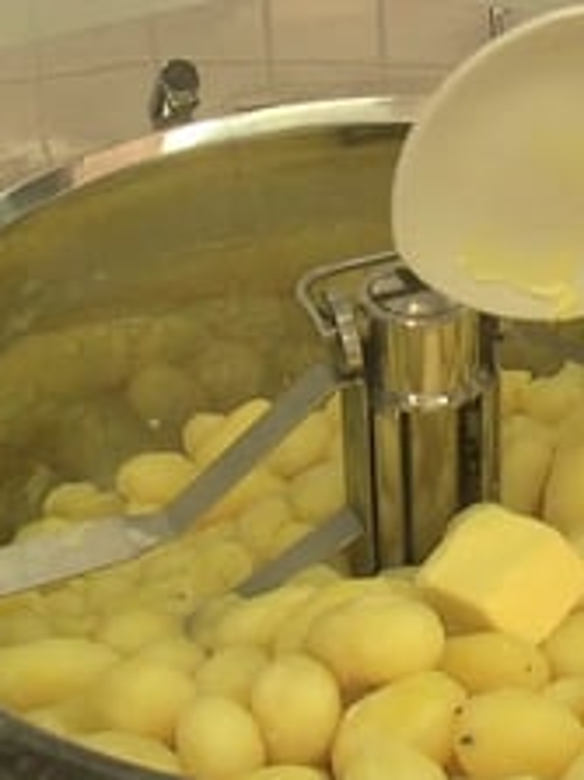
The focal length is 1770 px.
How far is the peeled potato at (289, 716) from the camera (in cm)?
67.5
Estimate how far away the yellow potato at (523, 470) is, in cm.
87.5
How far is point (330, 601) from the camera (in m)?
0.735
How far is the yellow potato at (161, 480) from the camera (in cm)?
87.5
